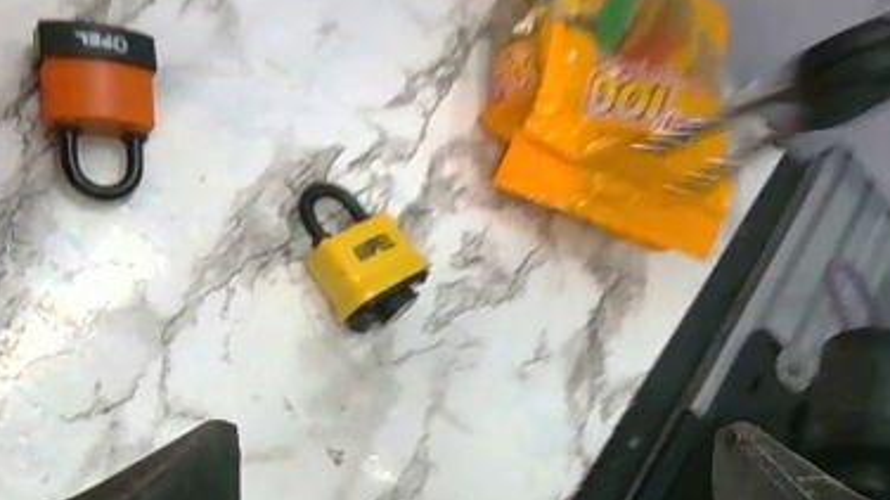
If you cropped rows off the bottom of the photo one at a time, which of the black shackle or the orange padlock would disappear first?
A) the black shackle
B) the orange padlock
-> A
Which gripper side, left or right, should face away from the black shackle for a sideways push, as the camera sees it?
A) left
B) right
-> B
If the image is covered over from the top downward, is the orange padlock hidden before the black shackle?
A) yes
B) no
-> A
Along the image's horizontal, which way should someone push the orange crinkled snack packet at (611, 81) to move it toward the orange padlock, right or left?
A) right
B) left
-> B
Turn the picture a full 360 degrees. Is the orange padlock now to the right or left of the black shackle?
A) left
B) right
-> A
